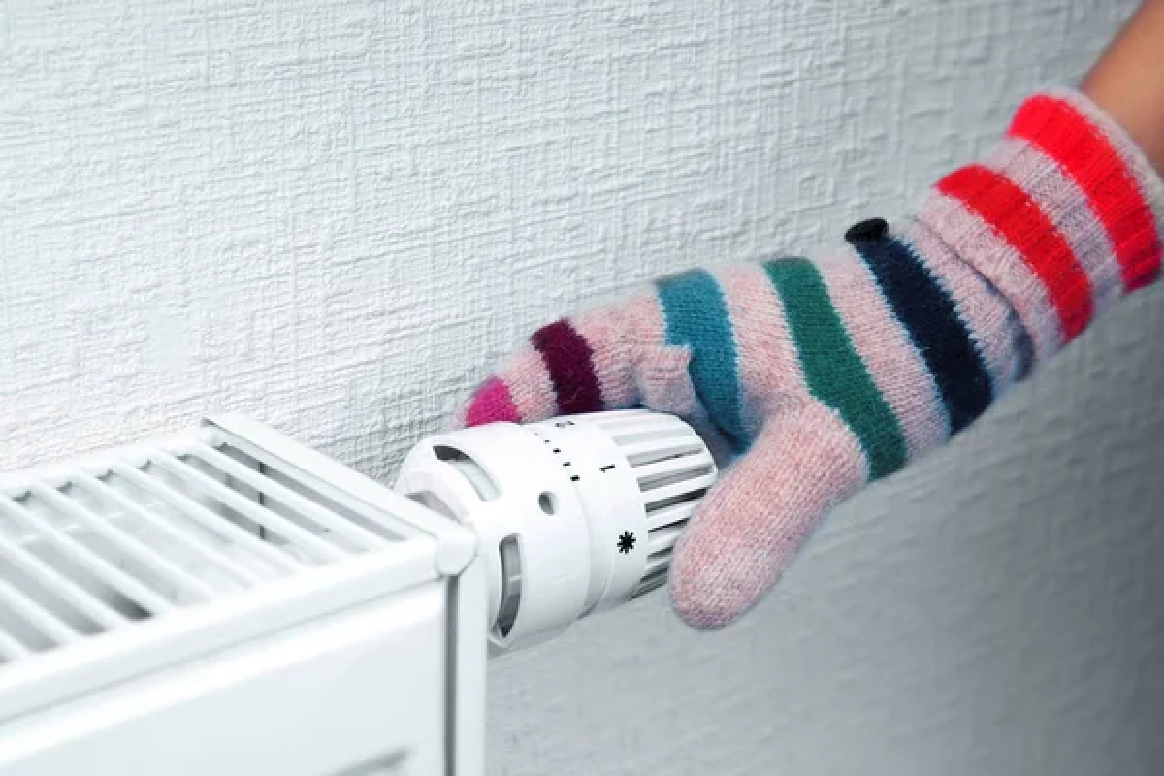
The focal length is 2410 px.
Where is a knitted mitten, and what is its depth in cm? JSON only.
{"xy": [858, 342], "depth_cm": 72.8}
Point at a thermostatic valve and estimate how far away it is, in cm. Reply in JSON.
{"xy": [567, 511], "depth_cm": 67.3}
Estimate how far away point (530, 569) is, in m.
0.667
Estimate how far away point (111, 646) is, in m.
0.574
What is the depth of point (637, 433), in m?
0.713
